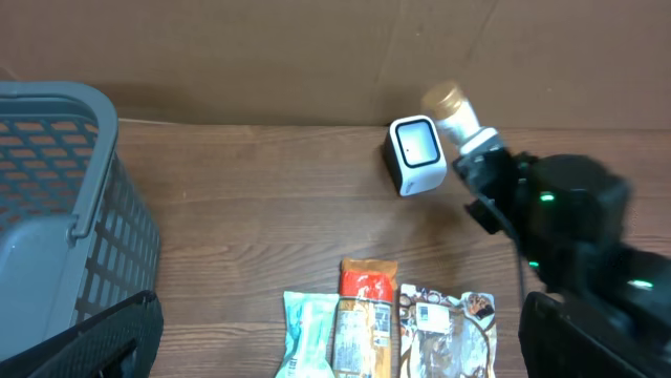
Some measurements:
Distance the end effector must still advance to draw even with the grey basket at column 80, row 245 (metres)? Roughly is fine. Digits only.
0.17
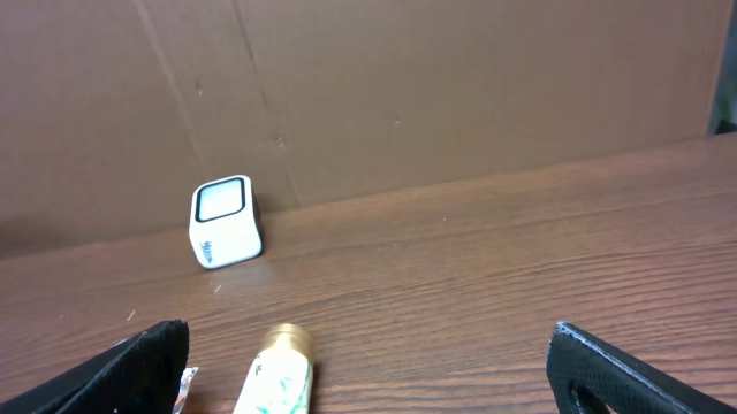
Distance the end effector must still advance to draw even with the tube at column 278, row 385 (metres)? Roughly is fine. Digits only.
0.12
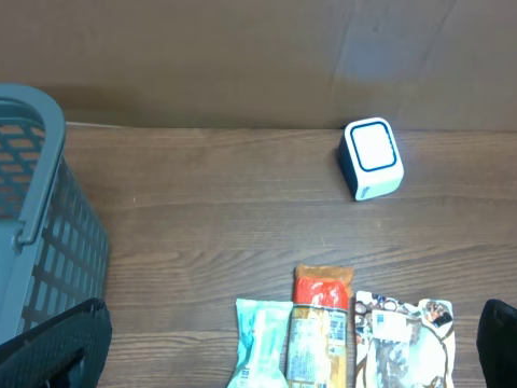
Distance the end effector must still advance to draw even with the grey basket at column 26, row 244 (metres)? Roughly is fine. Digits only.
0.18
